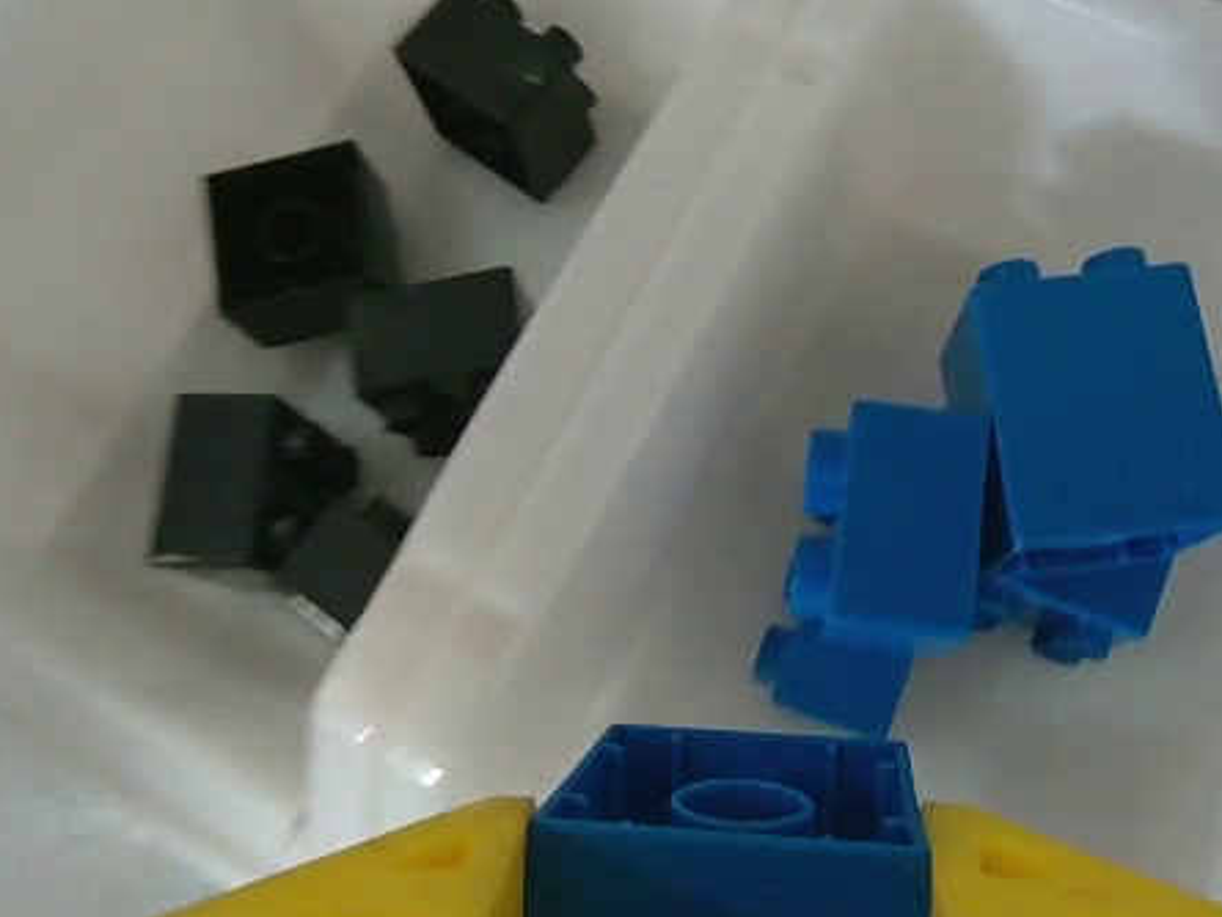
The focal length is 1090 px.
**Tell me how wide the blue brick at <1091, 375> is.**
Close to 3.1cm.

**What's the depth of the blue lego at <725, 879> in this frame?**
Its depth is about 8.1cm.

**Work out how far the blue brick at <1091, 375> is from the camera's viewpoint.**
The depth is 15.0cm.

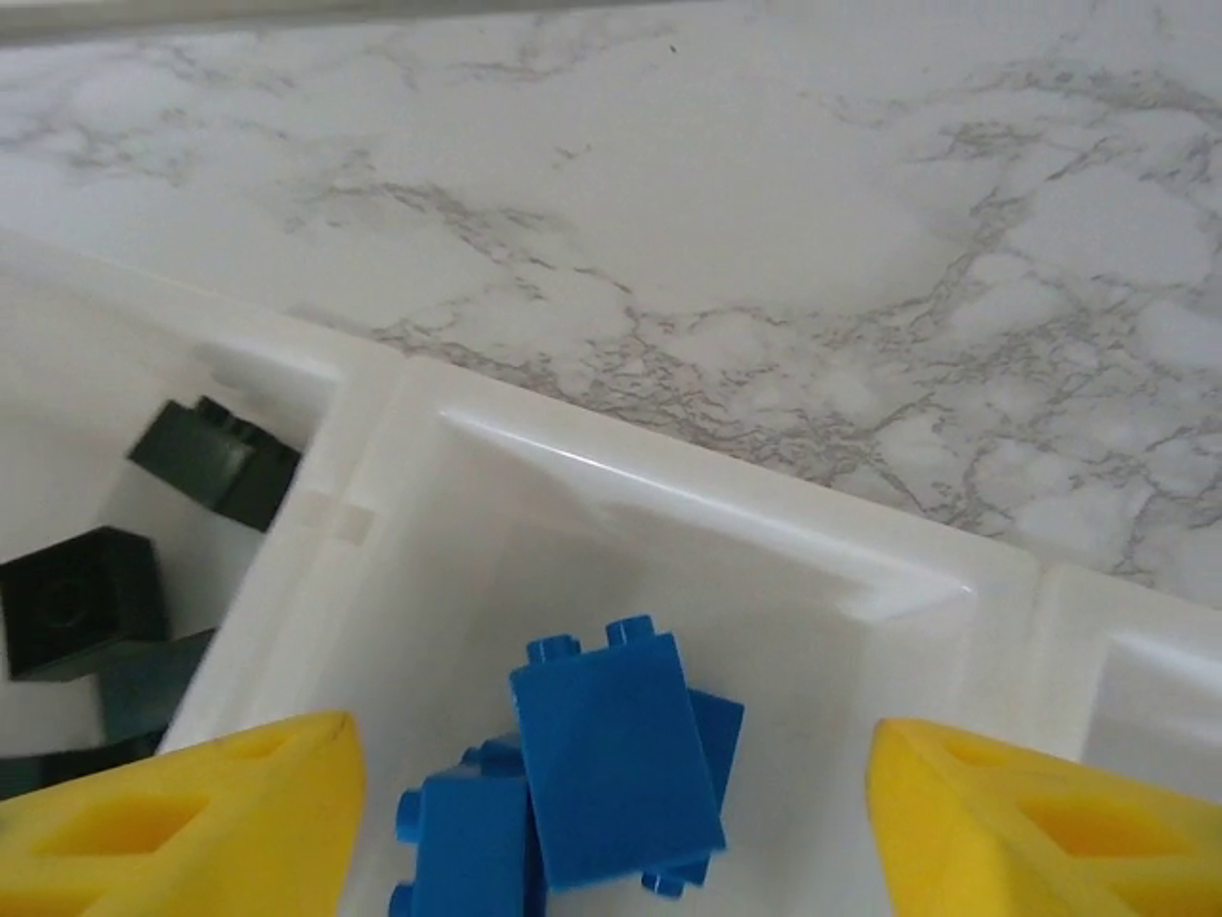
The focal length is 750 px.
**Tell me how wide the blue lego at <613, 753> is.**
Close to 3.1cm.

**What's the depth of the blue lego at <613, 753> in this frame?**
Its depth is about 13.3cm.

